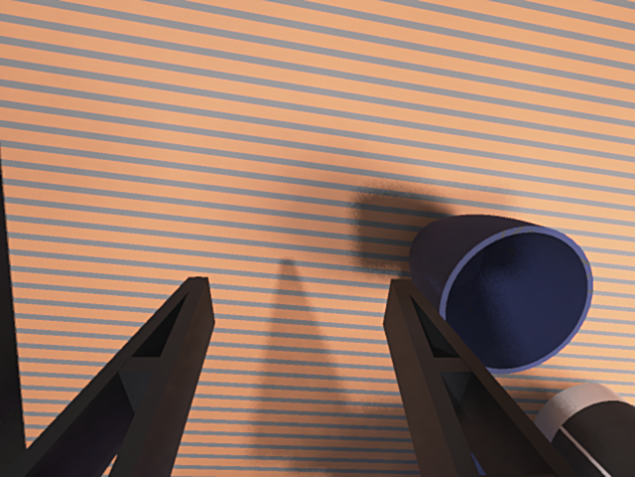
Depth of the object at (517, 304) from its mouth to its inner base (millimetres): 55 millimeters
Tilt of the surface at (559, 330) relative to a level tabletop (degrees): 89°
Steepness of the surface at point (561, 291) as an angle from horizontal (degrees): 87°
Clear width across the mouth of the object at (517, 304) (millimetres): 53 millimeters
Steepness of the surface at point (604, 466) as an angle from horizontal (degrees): 90°
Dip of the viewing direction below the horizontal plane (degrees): 74°
